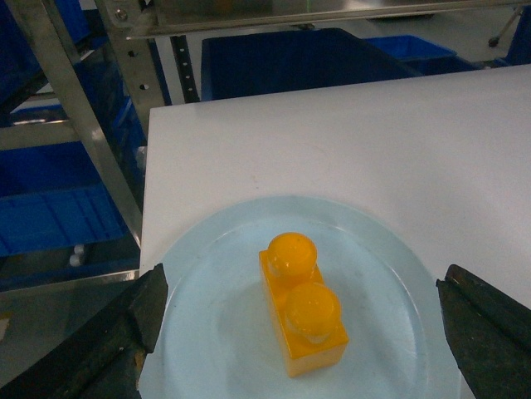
Tell me how far into the scene the translucent orange-yellow plastic brick located at (x=303, y=303) sits, measured from the camera. Use inches. Roughly is fine. Return JSON.
Answer:
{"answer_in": 6}
For the tool to point directly at the translucent orange-yellow plastic brick located at (x=303, y=303), does it move up or down in the camera picture? Return JSON.
Answer:
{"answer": "down"}
